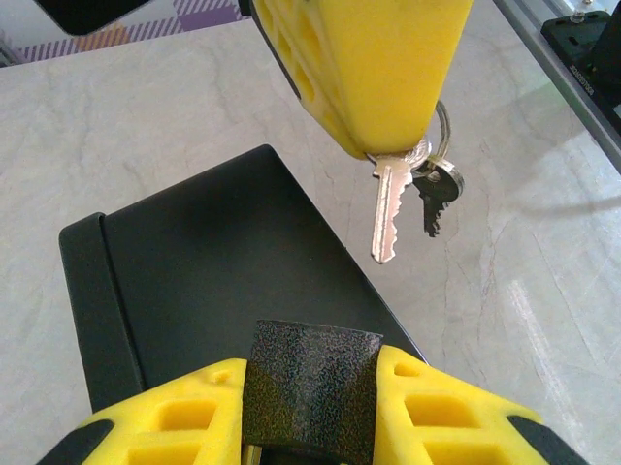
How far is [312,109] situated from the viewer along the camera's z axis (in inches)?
4.26

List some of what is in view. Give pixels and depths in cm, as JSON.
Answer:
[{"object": "key", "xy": [388, 208], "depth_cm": 8.0}, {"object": "small black padlock", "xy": [310, 387], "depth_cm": 7.7}]

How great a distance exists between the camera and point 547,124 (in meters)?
0.360

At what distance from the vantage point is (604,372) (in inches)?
9.69

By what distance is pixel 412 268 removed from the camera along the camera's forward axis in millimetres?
302

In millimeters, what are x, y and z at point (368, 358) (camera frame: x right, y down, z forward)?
(13, 26, 79)

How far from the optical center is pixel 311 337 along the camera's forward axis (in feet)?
0.268

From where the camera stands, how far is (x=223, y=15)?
59.3cm

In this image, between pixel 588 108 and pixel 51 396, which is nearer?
pixel 51 396

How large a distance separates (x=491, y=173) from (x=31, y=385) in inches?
16.51

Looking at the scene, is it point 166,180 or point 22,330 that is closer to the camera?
point 22,330

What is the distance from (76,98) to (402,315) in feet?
1.584

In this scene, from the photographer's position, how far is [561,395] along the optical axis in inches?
9.56

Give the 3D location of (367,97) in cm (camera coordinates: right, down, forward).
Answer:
(1.3, -2.9, 7.9)

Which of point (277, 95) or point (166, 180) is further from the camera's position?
point (277, 95)

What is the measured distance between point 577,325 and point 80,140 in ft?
1.697

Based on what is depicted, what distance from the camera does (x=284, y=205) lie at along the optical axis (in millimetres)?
133

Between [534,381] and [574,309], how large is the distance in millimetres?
63
